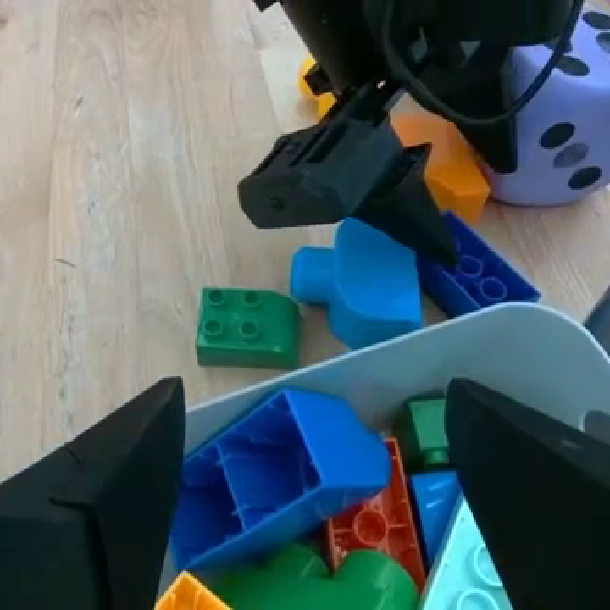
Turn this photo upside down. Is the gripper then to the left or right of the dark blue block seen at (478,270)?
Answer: right
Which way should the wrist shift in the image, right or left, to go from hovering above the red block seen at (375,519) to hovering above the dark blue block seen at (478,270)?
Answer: right
